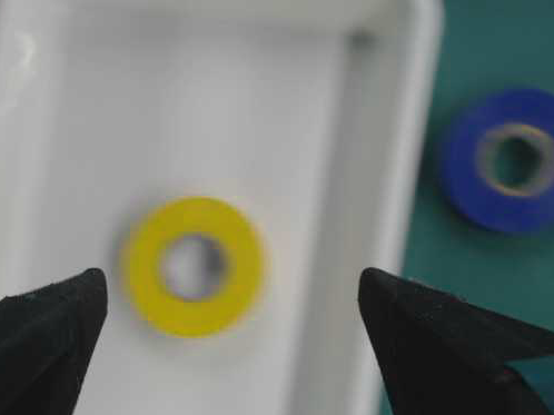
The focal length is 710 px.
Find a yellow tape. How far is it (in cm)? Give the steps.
Location: (213, 219)
Endpoints: (131, 298), (256, 236)
Size in the image = √((256 - 131)² + (298 - 236)²) = 140 px
Real size ≈ 7.3 cm
Distance = focal length × real size / size in the image = 710 × 7.3 / 140 = 37.0 cm
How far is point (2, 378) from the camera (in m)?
0.106
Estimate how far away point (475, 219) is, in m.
0.362
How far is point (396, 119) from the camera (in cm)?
35.1
